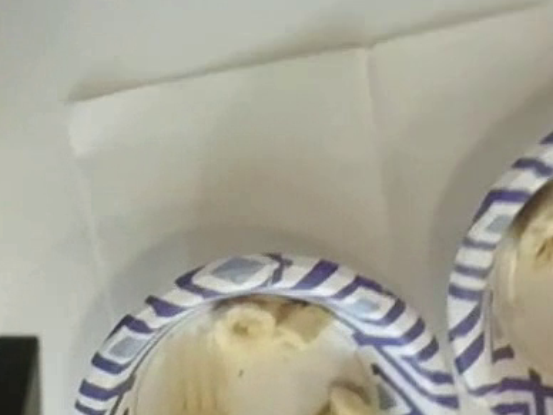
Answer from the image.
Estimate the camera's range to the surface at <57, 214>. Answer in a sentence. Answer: The surface at <57, 214> sits about 403 mm away.
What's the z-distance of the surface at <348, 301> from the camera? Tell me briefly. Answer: Depth: 393 mm.
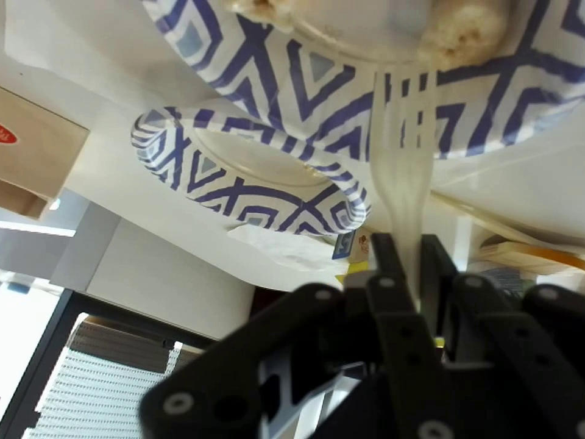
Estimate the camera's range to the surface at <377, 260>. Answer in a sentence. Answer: The surface at <377, 260> sits about 147 mm away.
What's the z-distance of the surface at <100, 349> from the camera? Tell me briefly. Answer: Depth: 1161 mm.
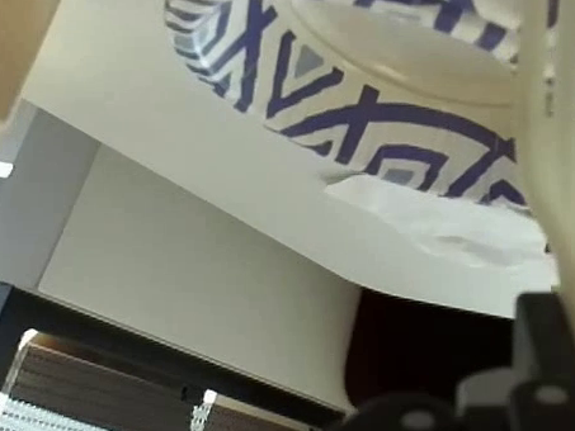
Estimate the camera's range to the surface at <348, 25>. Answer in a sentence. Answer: The surface at <348, 25> sits about 320 mm away.
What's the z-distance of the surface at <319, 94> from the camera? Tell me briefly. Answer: Depth: 339 mm.
